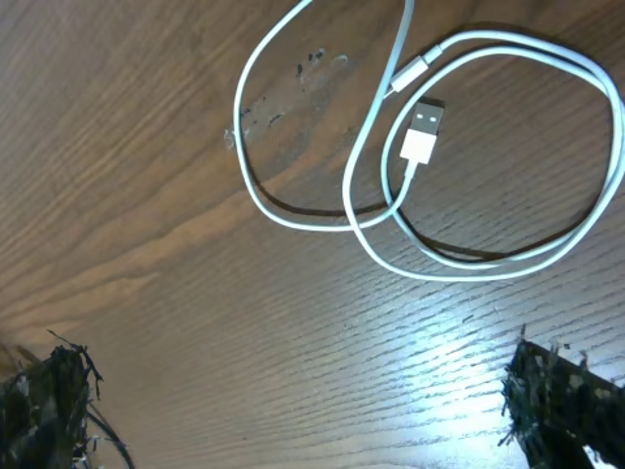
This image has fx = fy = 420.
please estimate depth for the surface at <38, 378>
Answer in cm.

7.9

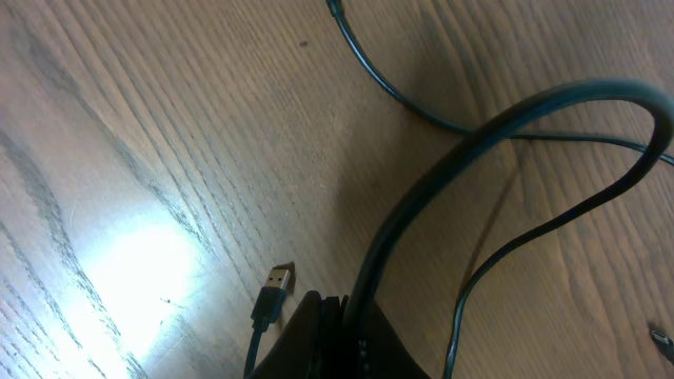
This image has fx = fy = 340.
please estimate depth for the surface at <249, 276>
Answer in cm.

20.0

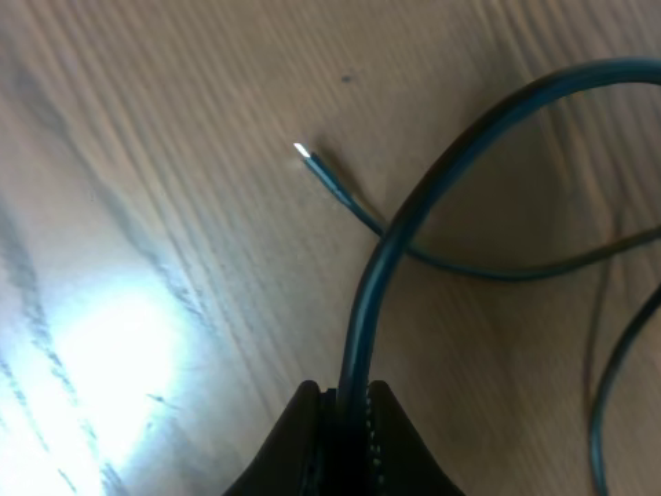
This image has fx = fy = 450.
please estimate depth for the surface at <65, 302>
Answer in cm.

19.6

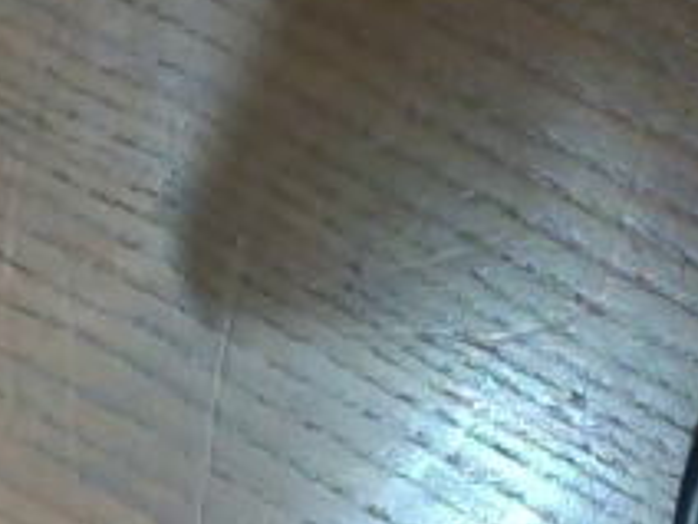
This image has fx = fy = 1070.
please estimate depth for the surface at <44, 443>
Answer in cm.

14.6

